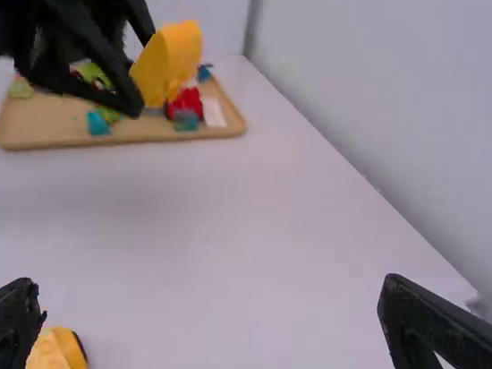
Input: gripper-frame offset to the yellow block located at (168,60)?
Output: left: 0.9 inches, up: 1.6 inches and forward: 5.1 inches
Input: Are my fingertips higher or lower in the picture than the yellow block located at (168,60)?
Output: lower
